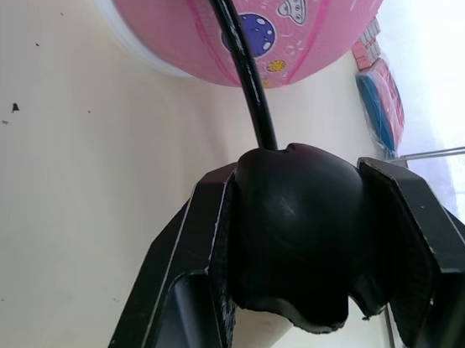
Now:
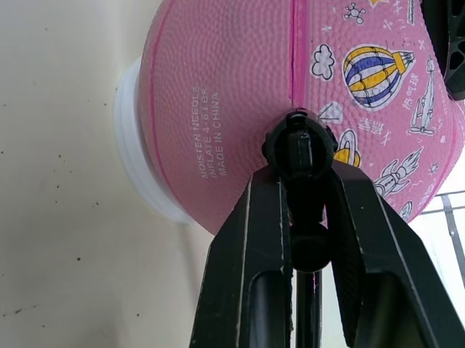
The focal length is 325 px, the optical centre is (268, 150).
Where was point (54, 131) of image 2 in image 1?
out of view
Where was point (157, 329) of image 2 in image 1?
[100, 138]
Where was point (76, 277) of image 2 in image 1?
[23, 63]
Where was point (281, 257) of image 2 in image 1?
on the gripper
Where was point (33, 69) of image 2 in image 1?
out of view
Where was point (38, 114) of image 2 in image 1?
out of view
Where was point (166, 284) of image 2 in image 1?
[118, 110]
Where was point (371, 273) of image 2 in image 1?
on the gripper
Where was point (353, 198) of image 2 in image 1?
on the gripper
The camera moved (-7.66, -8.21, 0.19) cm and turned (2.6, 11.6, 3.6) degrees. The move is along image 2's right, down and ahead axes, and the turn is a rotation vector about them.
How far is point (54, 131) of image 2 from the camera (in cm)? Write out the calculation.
Same point in image 1: out of view, so can't triangulate
Depth by eye ≈ 14.2 cm
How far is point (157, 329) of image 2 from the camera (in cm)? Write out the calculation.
Same point in image 1: (100, 138)
Lens distortion: small
With the camera's turn undone = (100, 138) rotated by (-2.6, -11.6, -3.6) degrees = (5, 166)
Shift in y = 166 - 329 = -163 px
Pixels from centre = 166 - 150 = 16 px
Depth = (focal length · move down - pixels from centre · move ahead) / shift = (325 · (-8.21) - 16 · 0.19) / (-163) = (-2668.25 - 3.04) / (-163) = -2671.29 / (-163) = 16.4 cm
